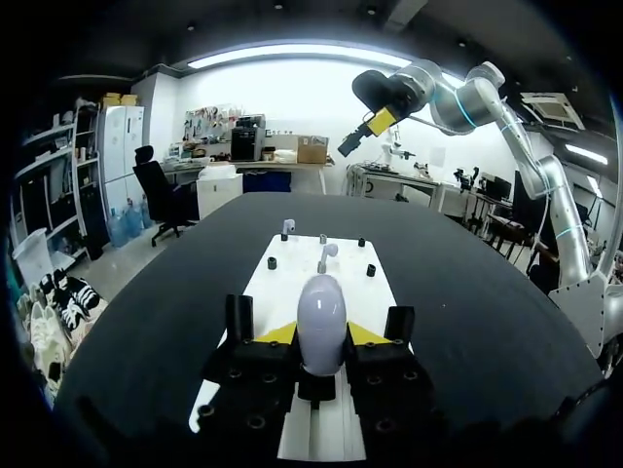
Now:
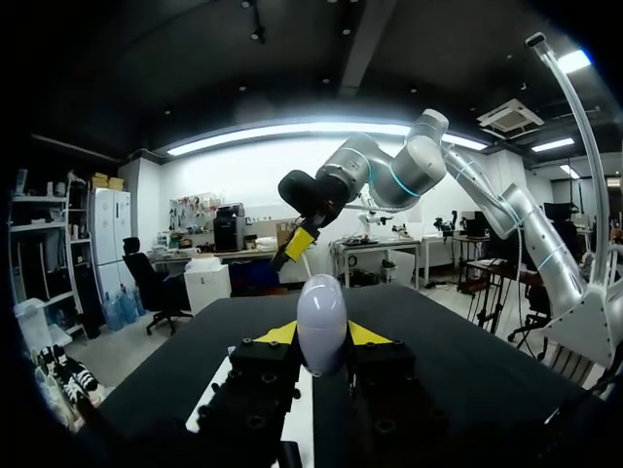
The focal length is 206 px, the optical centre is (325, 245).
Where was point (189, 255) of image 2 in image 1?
[202, 164]
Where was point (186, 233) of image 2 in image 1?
[200, 143]
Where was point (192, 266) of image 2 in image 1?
[205, 174]
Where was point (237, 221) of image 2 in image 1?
[257, 132]
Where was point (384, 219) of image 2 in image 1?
[407, 154]
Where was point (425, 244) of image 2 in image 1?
[442, 189]
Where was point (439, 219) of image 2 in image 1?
[460, 171]
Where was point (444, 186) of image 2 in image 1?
[471, 142]
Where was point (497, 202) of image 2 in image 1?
[535, 165]
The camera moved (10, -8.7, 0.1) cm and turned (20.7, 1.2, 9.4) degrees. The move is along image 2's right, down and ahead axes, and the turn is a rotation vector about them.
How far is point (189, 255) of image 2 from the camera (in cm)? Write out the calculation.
In image 1: (202, 164)
Lens distortion: too large to triangulate
Estimated depth ≈ 234.9 cm
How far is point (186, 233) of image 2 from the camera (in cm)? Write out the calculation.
In image 1: (200, 143)
Lens distortion: too large to triangulate
Estimated depth ≈ 288.3 cm
